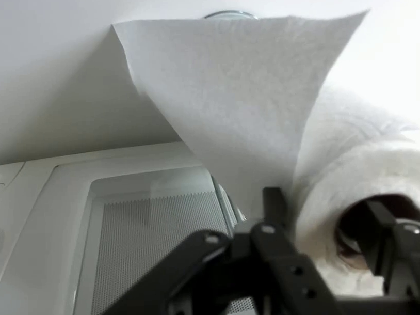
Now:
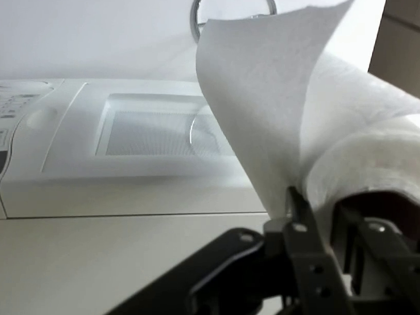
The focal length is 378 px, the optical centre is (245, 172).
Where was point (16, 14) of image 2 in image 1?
out of view
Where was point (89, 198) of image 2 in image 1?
out of view
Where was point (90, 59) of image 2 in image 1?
[58, 127]
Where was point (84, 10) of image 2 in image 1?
[40, 59]
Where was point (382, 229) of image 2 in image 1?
on the gripper
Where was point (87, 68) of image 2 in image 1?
[57, 141]
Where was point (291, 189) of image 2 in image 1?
on the gripper
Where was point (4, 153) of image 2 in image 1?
out of view
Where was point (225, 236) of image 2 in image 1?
on the gripper
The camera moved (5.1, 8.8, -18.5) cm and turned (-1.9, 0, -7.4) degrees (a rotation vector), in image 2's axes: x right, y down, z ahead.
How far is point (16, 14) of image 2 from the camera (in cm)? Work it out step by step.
In image 1: out of view, so can't triangulate
Depth ≈ 52.2 cm
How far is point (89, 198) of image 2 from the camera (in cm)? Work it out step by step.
In image 1: out of view, so can't triangulate
Depth ≈ 34.3 cm
